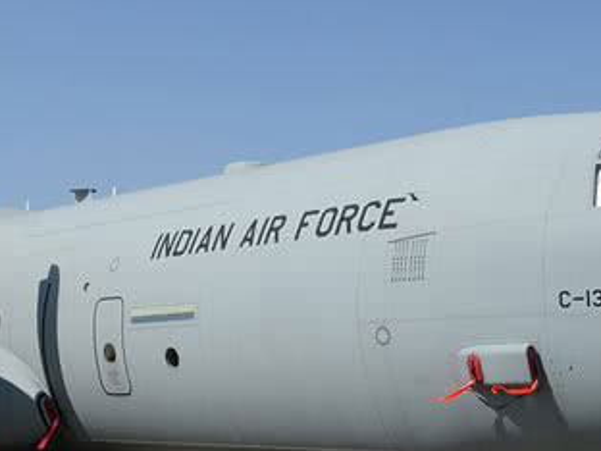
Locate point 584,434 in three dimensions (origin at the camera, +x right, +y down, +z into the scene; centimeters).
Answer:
(252, 187, 1162)

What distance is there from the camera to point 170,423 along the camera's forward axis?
15242mm

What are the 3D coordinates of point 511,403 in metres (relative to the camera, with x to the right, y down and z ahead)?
(1.92, 1.64, 11.88)

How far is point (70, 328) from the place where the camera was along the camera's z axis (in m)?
16.3

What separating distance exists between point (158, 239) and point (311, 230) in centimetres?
264

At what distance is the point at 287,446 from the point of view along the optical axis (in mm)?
13980

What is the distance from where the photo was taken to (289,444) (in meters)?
13.9

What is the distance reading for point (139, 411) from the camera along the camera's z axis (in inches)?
613

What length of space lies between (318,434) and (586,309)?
339cm

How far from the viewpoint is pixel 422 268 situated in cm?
1263

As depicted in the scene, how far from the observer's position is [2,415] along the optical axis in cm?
1687

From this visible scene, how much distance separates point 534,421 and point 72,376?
680 cm

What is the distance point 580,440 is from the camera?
38.3 ft

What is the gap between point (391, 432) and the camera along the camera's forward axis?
12812 millimetres

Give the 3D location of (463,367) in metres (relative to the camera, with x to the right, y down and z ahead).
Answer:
(1.51, 1.33, 12.10)
